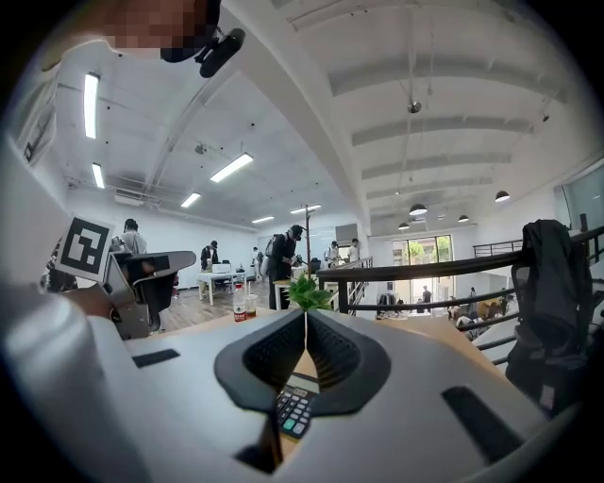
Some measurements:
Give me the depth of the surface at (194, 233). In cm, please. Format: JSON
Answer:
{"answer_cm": 494}
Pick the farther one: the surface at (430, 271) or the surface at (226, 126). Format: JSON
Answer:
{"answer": "surface at (226, 126)"}
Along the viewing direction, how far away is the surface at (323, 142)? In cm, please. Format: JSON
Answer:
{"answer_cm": 118}
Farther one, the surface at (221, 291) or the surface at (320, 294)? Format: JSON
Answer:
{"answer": "surface at (221, 291)"}
